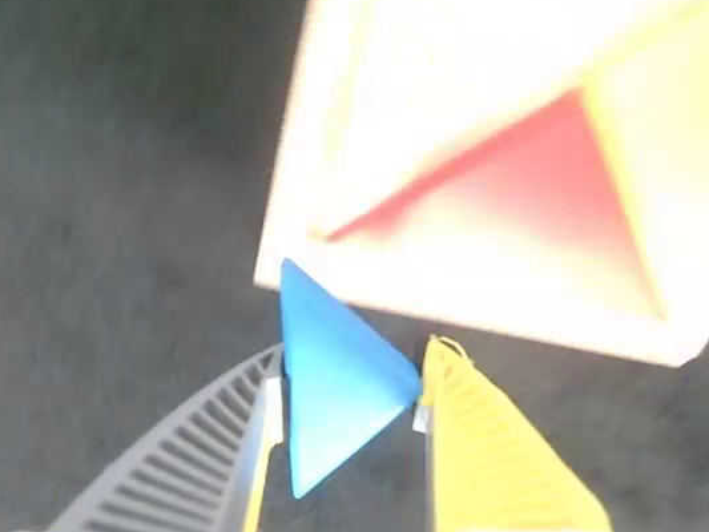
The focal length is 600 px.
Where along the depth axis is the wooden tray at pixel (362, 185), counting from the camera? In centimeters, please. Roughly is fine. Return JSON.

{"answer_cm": 14}

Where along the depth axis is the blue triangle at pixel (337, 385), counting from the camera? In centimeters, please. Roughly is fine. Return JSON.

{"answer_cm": 12}

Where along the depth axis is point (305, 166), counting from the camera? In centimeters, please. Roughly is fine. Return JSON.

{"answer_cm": 14}

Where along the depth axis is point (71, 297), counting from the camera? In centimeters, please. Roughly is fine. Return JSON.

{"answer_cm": 16}

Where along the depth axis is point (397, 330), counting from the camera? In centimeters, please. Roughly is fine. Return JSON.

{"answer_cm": 16}

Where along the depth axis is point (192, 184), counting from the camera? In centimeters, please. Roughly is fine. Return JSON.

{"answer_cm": 14}

